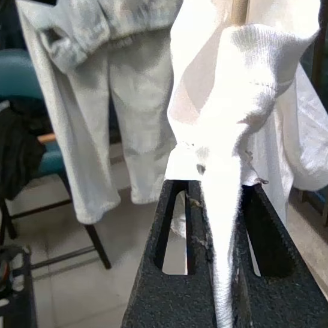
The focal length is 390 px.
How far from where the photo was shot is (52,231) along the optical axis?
1.893m

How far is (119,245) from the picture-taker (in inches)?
69.67

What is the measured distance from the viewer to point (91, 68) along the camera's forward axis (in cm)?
103.5

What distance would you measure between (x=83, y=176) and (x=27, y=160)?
21.3cm

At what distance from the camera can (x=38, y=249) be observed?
1.790 meters

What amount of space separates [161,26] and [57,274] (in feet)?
3.779

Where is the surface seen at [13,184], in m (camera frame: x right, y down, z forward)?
(-0.479, 0.065, 1.262)

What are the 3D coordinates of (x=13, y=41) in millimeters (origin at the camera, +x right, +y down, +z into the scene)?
(-608, -497, 1607)

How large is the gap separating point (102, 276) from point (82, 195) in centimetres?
56.7

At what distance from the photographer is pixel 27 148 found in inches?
50.61

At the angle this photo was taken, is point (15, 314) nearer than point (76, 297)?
Yes

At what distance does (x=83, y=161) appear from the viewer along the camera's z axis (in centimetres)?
118.7

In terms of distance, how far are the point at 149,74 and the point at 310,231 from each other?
2.389 feet

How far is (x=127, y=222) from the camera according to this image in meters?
1.881

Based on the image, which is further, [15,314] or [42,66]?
[42,66]

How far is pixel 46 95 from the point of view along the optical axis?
1068 mm

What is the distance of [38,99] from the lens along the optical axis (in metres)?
1.490

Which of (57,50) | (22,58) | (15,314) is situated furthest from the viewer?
(22,58)

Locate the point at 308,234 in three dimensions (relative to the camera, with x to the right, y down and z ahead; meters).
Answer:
(0.476, 0.230, 1.267)

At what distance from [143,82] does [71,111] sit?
0.714 feet

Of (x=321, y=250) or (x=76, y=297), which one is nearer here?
(x=321, y=250)

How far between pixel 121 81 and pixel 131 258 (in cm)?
87.6

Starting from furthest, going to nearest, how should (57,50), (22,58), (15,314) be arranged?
(22,58) > (57,50) > (15,314)
